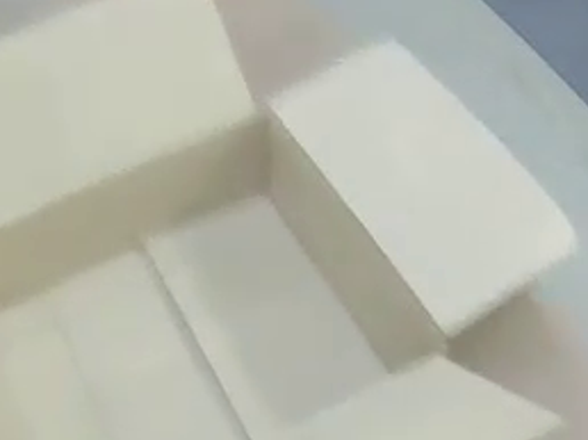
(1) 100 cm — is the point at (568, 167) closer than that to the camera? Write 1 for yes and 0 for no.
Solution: 0
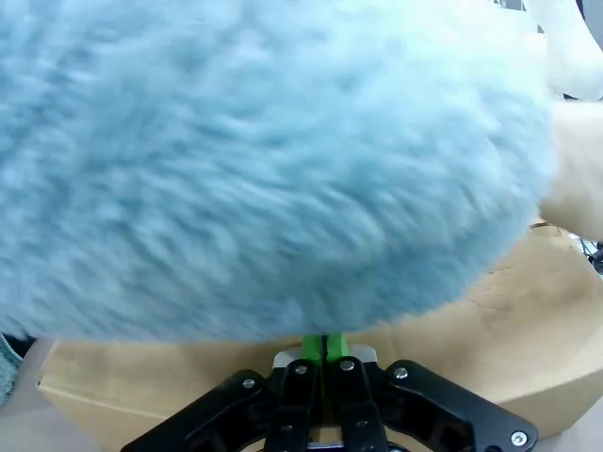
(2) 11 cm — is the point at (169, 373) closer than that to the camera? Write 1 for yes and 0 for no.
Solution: 0
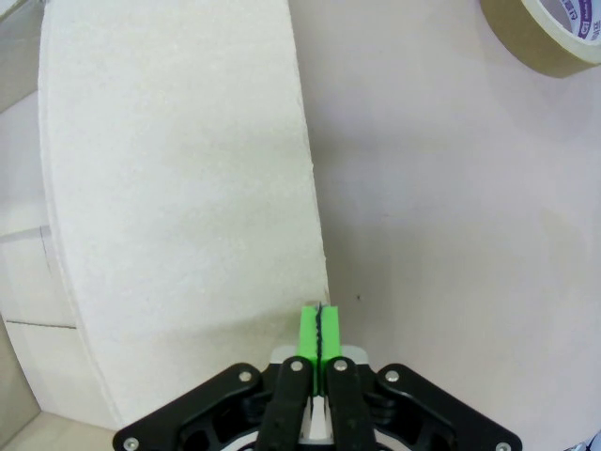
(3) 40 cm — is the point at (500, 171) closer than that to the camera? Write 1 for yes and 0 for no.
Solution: 1
